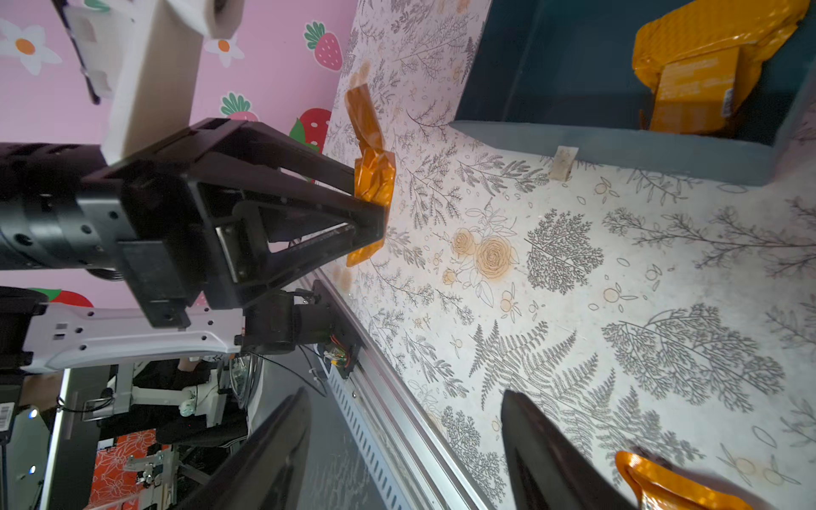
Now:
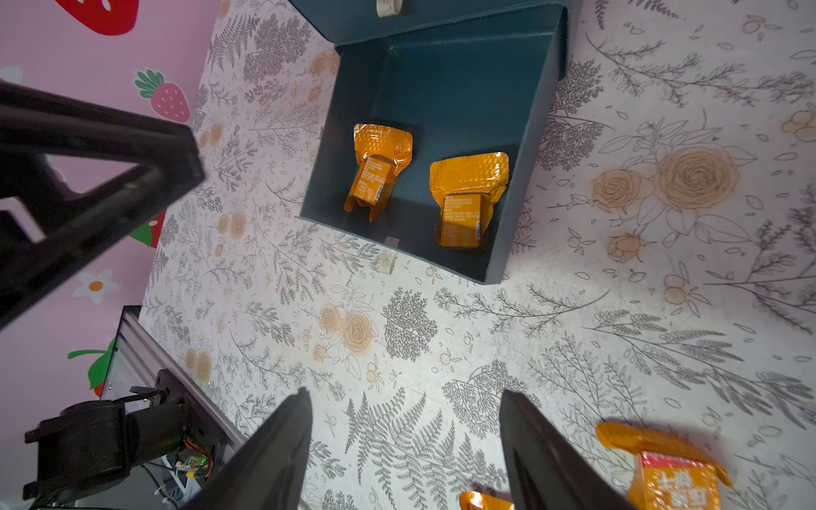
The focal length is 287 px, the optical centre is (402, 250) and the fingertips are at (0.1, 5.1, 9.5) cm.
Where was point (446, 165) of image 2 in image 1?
[668, 21]
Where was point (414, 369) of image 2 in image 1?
[563, 304]
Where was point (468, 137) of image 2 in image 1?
out of view
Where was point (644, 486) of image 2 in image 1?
out of view
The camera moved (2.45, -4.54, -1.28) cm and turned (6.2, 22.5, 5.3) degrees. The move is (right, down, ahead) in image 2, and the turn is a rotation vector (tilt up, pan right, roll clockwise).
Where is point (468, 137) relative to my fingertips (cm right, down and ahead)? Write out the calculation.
Same point in image 1: out of view, so can't triangulate
Depth: about 26.3 cm
Right of the camera: about 6.1 cm
Down from the camera: about -9.6 cm
From the fingertips = (right, down, depth) - fingertips = (6.1, -9.6, 26.3) - (0.1, 5.1, 9.5) = (6.0, -14.7, 16.8) cm
Between the fingers? no
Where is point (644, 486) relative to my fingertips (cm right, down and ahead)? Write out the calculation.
Same point in image 1: out of view, so can't triangulate
Depth: about 16.6 cm
Right of the camera: about 14.1 cm
Down from the camera: about 12.8 cm
From the fingertips = (right, down, depth) - fingertips = (14.1, 12.8, 16.6) - (0.1, 5.1, 9.5) = (14.0, 7.7, 7.1) cm
Between the fingers? no
